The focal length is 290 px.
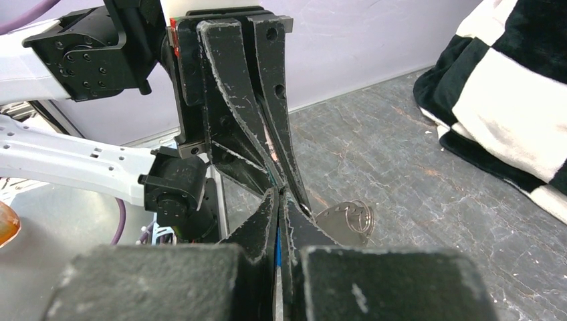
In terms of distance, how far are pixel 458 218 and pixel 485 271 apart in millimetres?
74

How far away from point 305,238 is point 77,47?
0.811 ft

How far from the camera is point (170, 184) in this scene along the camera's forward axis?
0.353 meters

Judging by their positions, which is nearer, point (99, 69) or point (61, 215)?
point (99, 69)

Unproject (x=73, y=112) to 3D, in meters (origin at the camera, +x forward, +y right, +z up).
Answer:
(0.613, -0.445, 0.106)

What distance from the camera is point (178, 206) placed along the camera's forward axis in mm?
361

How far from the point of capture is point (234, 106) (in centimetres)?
16.1

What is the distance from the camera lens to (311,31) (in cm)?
61.7

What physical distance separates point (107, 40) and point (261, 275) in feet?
0.838

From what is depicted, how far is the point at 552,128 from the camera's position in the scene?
0.346 meters

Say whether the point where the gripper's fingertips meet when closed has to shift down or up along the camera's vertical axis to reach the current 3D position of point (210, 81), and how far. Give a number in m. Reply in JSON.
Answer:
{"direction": "up", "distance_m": 0.063}

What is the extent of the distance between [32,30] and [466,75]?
533 mm

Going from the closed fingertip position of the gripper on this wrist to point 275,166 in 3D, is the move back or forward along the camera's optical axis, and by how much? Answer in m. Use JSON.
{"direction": "forward", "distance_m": 0.019}

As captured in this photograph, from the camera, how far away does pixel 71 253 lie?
48.6cm

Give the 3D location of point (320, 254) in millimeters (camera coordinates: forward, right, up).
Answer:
(32, 4, -10)

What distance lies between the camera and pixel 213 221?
0.457 metres

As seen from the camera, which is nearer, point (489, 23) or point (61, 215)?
point (489, 23)

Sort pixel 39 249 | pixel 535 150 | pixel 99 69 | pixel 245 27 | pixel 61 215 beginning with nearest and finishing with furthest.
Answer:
pixel 245 27 < pixel 99 69 < pixel 535 150 < pixel 39 249 < pixel 61 215

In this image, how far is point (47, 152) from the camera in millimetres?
334

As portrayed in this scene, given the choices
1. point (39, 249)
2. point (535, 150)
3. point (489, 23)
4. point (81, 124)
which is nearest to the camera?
point (535, 150)

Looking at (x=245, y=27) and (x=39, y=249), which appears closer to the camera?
(x=245, y=27)

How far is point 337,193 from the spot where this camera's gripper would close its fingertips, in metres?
0.330

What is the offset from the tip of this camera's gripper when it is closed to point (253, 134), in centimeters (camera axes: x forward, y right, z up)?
(1.5, -1.5, 3.2)

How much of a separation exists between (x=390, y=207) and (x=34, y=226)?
654mm

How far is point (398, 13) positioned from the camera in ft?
2.081

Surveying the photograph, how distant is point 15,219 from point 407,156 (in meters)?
0.729

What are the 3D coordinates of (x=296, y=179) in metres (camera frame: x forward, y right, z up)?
(0.174, 0.009, -0.011)
